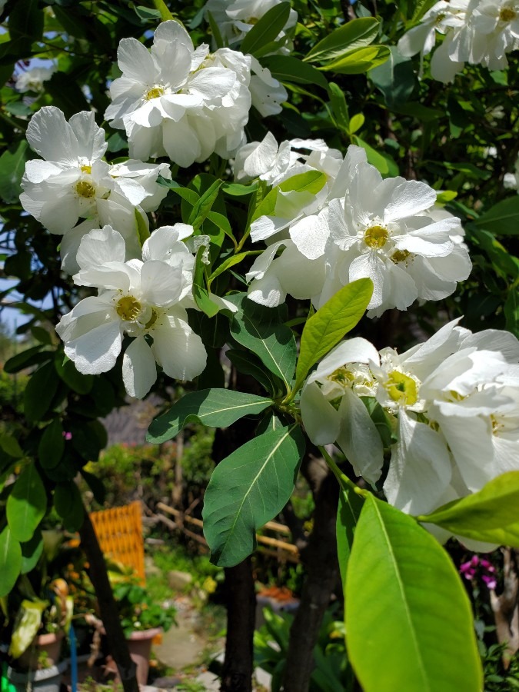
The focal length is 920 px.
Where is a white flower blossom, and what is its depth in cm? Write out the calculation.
Pixel: (134, 308)
Edges: (116, 231), (139, 397)
Apparent span = sqrt((139 - 116)^2 + (397 - 231)^2) = 168 px
True span: about 7.1 cm
Depth = focal length * true span / apparent span = 920 * 7.1 / 168 = 38.9 cm
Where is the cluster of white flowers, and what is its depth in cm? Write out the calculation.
Pixel: (351, 232)
Edges: (261, 216), (469, 262)
Apparent span = sqrt((469 - 261)^2 + (262 - 216)^2) = 213 px
True span: about 9.4 cm
Depth = focal length * true span / apparent span = 920 * 9.4 / 213 = 40.6 cm
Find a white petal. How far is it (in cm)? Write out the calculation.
Pixel: (417, 467)
Edges: (416, 514), (418, 422)
Apparent span = sqrt((418 - 416)^2 + (514 - 422)^2) = 92 px
True span: about 3.4 cm
Depth = focal length * true span / apparent span = 920 * 3.4 / 92 = 34.0 cm
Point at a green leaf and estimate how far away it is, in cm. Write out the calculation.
Pixel: (250, 493)
Edges: (211, 559), (293, 425)
Apparent span = sqrt((293 - 211)^2 + (559 - 425)^2) = 157 px
True span: about 6.4 cm
Depth = focal length * true span / apparent span = 920 * 6.4 / 157 = 37.5 cm
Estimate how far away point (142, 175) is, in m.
0.43
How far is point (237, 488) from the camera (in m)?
0.38
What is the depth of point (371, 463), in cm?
36.8
